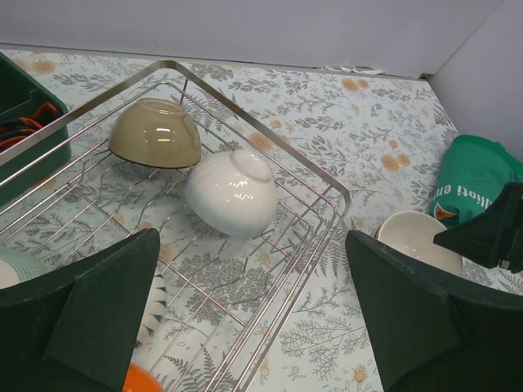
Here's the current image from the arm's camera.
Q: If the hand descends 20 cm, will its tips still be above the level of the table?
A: yes
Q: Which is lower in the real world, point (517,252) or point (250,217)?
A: point (250,217)
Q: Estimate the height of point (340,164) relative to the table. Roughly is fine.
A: 0 cm
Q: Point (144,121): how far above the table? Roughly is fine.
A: 12 cm
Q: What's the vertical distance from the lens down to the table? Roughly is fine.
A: 41 cm
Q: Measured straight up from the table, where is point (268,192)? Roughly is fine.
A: 11 cm
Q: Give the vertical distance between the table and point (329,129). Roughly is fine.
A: 0 cm
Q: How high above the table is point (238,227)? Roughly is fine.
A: 9 cm
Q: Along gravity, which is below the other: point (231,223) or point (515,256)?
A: point (231,223)
